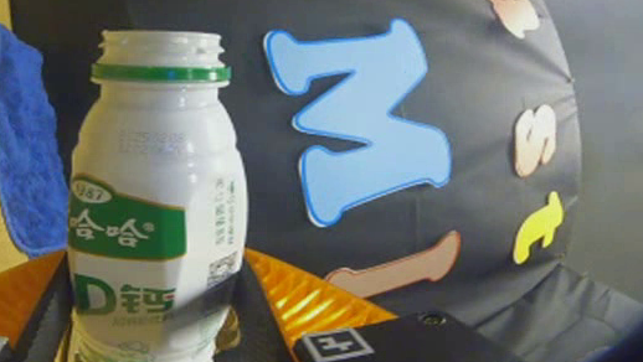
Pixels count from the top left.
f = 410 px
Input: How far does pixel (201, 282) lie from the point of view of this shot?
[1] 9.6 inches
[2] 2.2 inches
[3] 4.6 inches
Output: 3
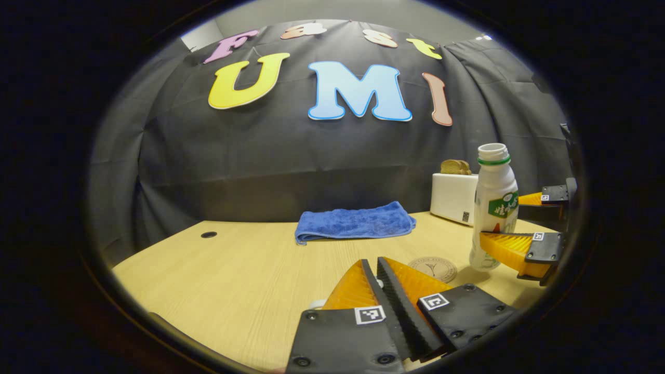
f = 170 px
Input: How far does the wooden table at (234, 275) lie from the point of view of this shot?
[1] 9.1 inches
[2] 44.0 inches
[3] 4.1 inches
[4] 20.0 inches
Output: 1
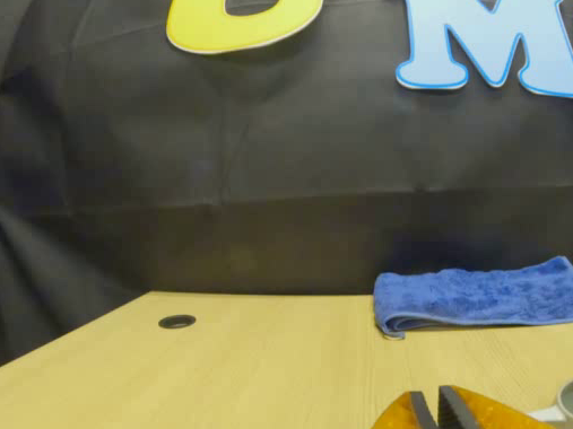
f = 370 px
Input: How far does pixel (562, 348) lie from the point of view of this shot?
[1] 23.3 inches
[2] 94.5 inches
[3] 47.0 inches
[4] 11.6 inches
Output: 4
